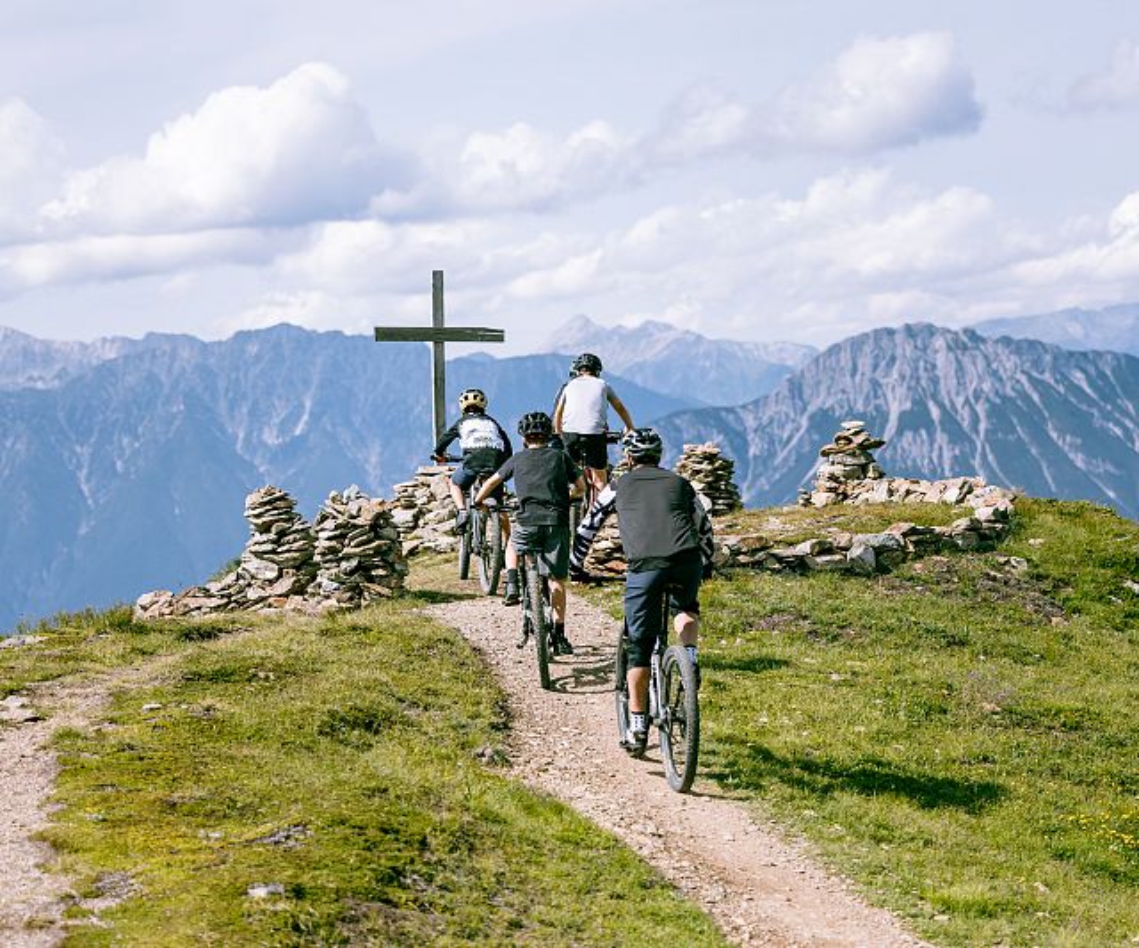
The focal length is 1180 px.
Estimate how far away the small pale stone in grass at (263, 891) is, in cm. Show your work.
Edges: (246, 891), (284, 891)
Actual size: about 28.4 cm
Size in the image = 284 - 246 = 38 px
Distance = focal length * actual size / size in the image = 1180 * 28.4 / 38 = 881.9 cm
